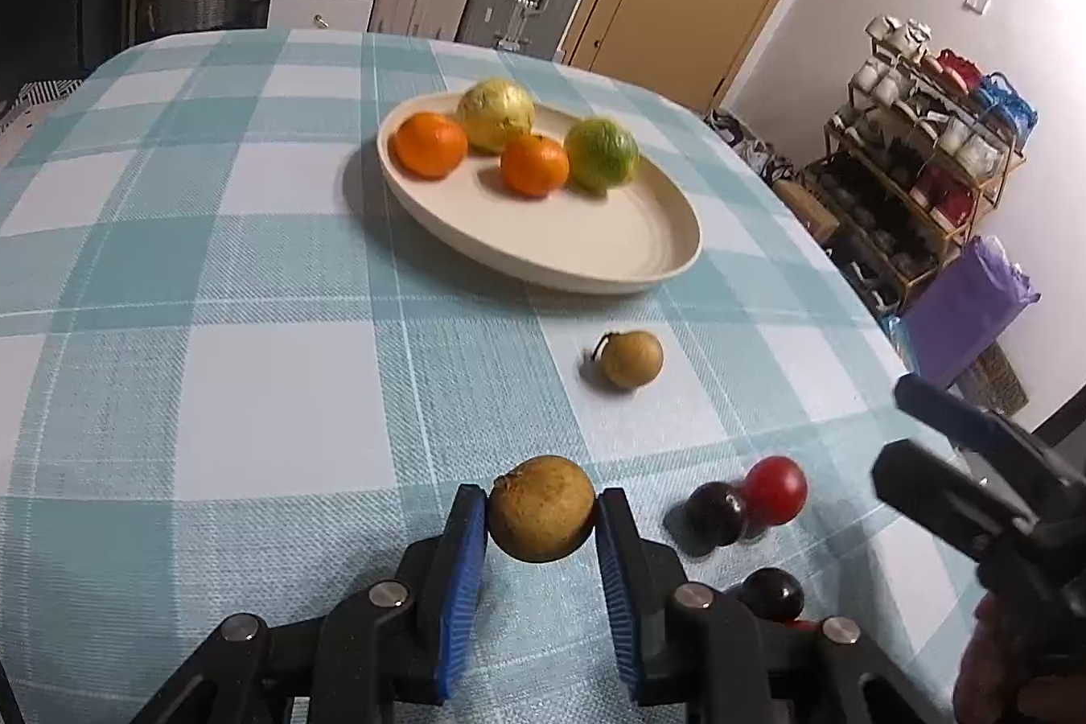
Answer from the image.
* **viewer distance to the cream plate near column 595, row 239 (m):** 0.277
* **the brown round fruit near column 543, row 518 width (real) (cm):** 2.6
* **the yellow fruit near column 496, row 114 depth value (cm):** 26.7
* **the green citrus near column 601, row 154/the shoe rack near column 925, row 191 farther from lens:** shoe rack
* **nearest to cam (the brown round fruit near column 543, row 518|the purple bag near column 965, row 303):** brown round fruit
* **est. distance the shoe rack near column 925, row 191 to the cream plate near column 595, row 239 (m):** 1.589
